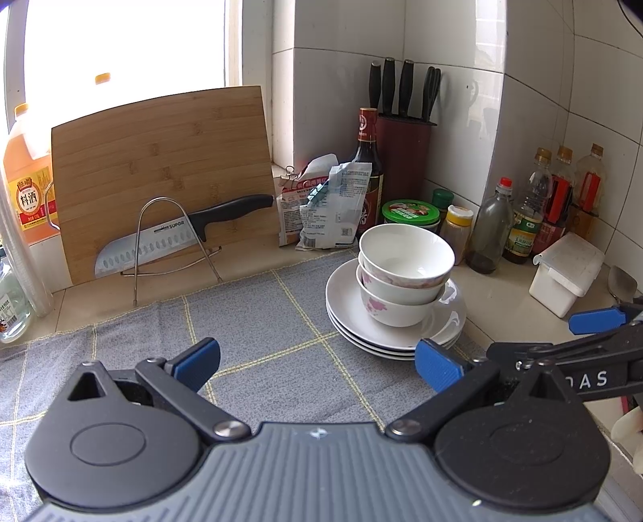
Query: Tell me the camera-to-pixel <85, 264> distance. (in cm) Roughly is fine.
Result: 34cm
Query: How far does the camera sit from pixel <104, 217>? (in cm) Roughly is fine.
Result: 35cm
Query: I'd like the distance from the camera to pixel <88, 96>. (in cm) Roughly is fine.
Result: 33cm
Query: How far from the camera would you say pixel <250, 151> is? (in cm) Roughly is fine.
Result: 43cm
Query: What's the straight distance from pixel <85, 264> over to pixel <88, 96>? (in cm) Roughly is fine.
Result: 29cm
